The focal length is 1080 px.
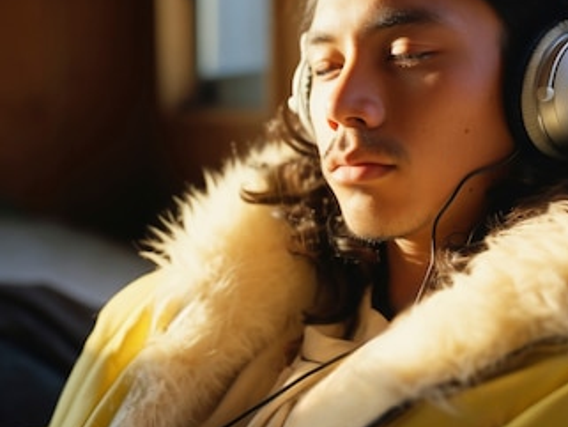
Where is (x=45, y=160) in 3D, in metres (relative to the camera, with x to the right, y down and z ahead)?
(-0.90, -0.20, 4.06)

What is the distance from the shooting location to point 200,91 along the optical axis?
12.3 feet

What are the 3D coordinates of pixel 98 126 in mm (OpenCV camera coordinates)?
(-704, -328, 4098)

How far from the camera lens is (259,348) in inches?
40.7

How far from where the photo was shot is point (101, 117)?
410 centimetres

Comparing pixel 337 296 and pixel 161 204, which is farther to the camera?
pixel 161 204

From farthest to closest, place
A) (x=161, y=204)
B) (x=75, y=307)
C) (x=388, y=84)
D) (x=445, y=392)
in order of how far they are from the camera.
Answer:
(x=161, y=204)
(x=75, y=307)
(x=388, y=84)
(x=445, y=392)

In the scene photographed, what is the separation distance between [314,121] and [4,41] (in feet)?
10.7

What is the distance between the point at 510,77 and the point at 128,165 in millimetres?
3341

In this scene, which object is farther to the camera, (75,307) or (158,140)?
(158,140)

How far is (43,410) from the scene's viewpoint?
4.59 feet

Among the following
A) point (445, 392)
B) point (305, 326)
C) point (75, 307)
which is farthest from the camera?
point (75, 307)

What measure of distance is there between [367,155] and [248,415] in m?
0.28

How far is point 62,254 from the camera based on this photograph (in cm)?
274

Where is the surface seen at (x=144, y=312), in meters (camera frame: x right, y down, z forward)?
(-0.14, 0.10, 1.09)

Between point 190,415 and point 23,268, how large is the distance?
5.30 ft

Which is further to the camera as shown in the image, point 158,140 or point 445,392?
point 158,140

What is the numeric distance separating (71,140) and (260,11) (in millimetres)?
1190

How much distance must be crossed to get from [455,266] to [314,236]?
0.68 feet

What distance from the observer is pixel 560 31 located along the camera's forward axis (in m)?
0.83

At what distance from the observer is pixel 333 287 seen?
41.8 inches

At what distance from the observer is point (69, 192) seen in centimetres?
409

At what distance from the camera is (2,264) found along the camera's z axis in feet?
8.43
